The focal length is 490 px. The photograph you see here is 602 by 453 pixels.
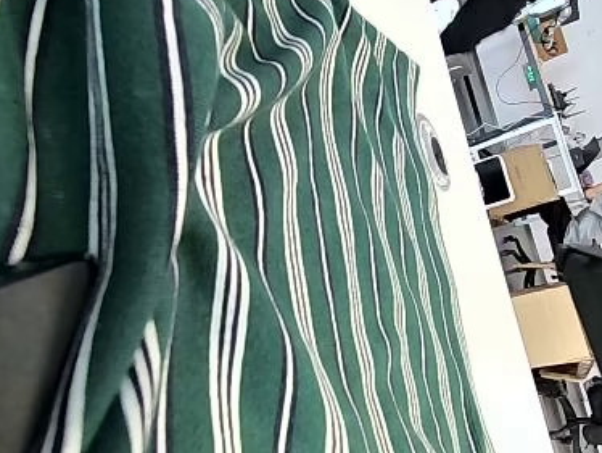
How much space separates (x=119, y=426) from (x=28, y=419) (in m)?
0.011

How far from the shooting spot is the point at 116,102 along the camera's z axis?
0.093 meters

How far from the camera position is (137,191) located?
0.089m

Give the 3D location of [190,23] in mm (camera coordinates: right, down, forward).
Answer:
(-23, -43, 104)

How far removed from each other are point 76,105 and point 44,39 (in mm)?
14

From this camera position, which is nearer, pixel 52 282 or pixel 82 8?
pixel 52 282

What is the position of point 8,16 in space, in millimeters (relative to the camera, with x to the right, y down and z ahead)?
(-50, -36, 88)

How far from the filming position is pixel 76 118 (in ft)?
0.303

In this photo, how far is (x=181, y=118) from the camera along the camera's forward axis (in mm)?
95

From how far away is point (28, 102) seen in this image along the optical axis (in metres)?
0.089

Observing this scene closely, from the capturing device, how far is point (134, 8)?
3.79 inches

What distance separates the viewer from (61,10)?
0.314 feet

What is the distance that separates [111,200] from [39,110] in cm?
2.2

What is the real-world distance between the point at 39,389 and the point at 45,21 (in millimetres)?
67

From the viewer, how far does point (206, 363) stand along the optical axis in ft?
0.343

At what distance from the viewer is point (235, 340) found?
112 millimetres

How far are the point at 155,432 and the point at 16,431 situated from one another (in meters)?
0.030

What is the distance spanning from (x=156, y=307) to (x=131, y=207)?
0.069 feet

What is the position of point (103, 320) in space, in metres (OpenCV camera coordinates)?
(-0.027, 0.013, 0.071)
